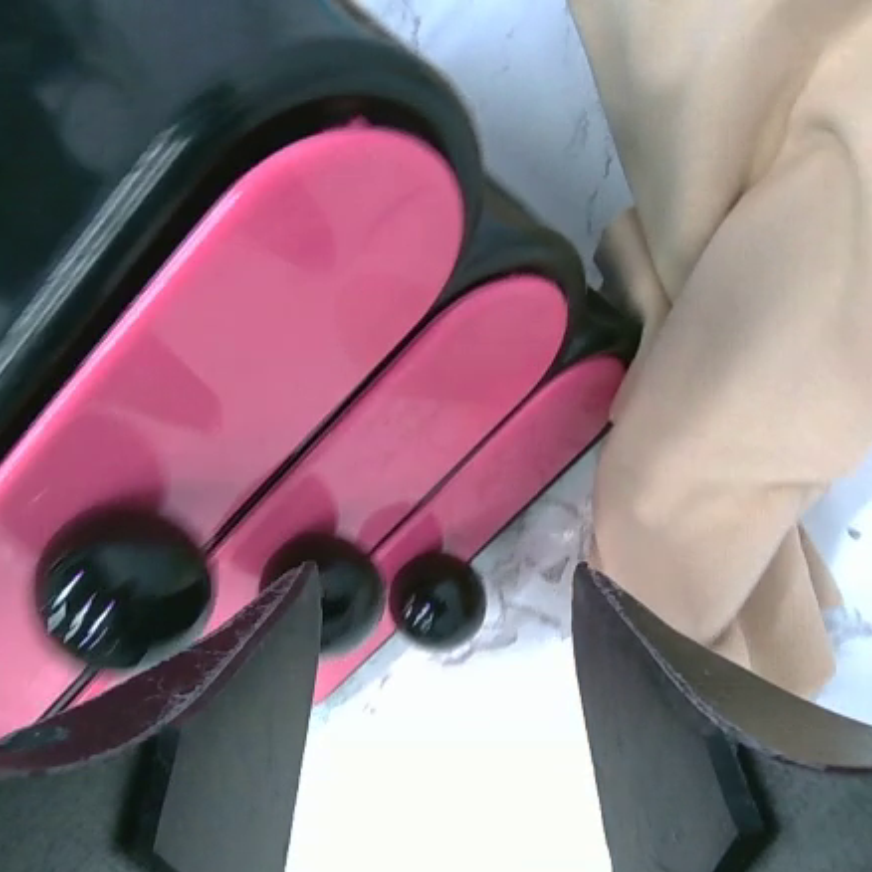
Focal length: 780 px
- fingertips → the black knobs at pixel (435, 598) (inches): 3.2
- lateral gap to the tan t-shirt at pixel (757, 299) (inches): right by 3.0
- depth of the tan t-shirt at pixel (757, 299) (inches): 7.3
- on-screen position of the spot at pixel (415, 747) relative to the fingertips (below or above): below
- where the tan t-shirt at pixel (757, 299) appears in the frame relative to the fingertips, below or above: above
